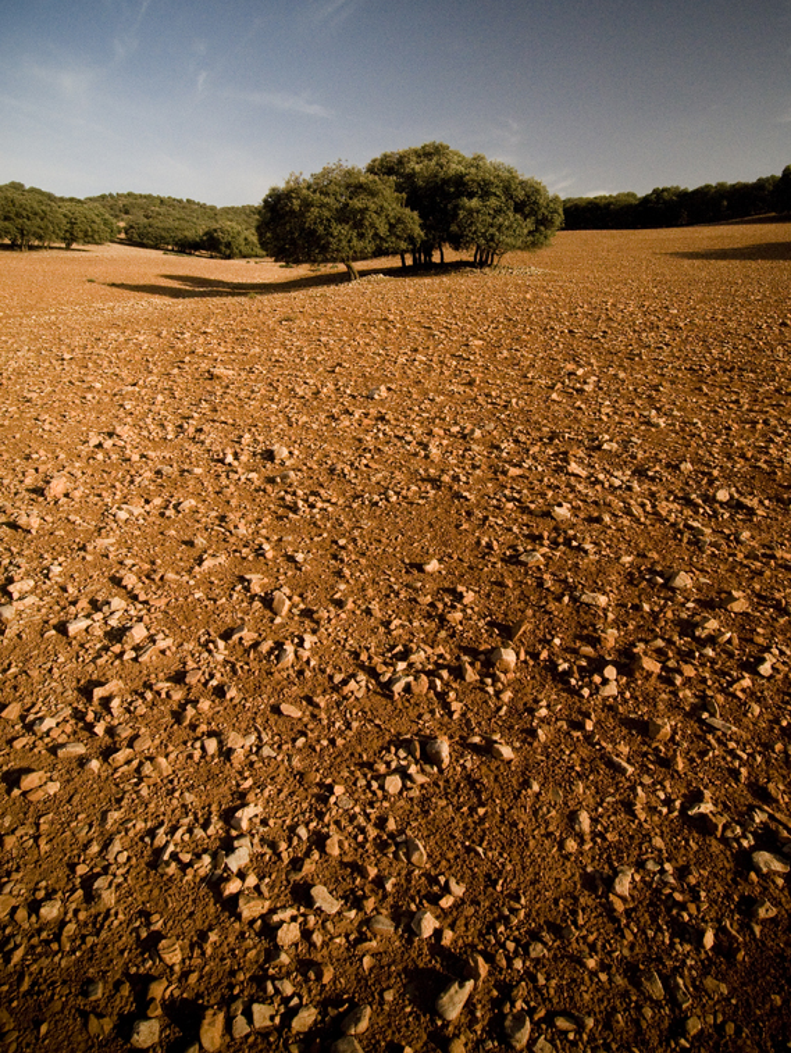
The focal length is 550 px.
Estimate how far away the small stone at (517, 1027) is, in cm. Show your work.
Endpoints: (518, 1011), (518, 1049)
Real span ≈ 15.7 cm
Span in the image = 1049 - 1011 = 38 px
Distance from the camera = focal length · real span / span in the image = 550 · 15.7 / 38 = 227.2 cm
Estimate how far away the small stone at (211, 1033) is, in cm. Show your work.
Endpoints: (215, 1007), (207, 1052)
Real span ≈ 17.8 cm
Span in the image = √((215 - 207)² + (1052 - 1007)²) = 46 px
Distance from the camera = focal length · real span / span in the image = 550 · 17.8 / 46 = 212.8 cm
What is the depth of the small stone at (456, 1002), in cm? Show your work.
Endpoints: (470, 978), (448, 1022)
Real span ≈ 20.2 cm
Span in the image = √((470 - 448)² + (1022 - 978)²) = 49 px
Distance from the camera = focal length · real span / span in the image = 550 · 20.2 / 49 = 226.7 cm
